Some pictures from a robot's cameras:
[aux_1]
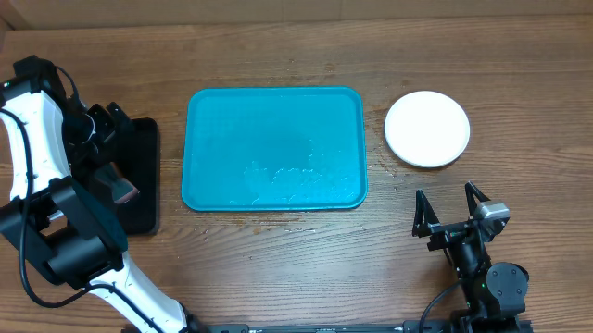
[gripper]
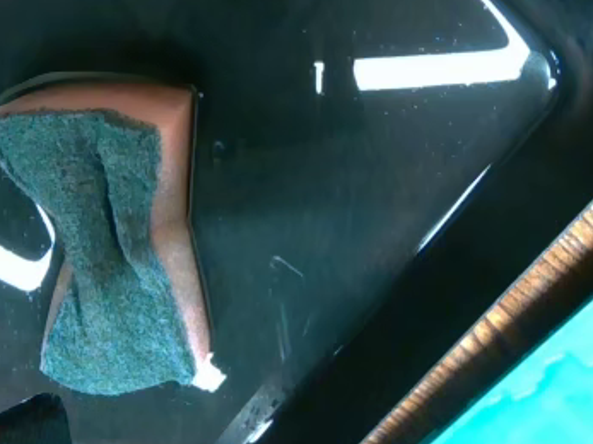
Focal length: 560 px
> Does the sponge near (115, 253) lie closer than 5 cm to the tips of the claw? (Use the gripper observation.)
No
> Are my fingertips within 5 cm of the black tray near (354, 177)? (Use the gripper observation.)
No
